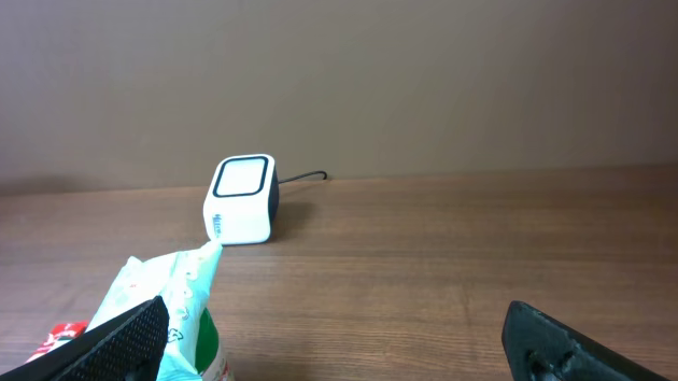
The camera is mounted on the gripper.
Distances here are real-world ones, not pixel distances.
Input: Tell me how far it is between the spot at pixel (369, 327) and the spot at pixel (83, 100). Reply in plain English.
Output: Somewhere around 66.0 centimeters.
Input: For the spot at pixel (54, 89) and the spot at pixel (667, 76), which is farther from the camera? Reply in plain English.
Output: It would be the spot at pixel (54, 89).
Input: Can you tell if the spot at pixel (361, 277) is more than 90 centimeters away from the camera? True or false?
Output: False.
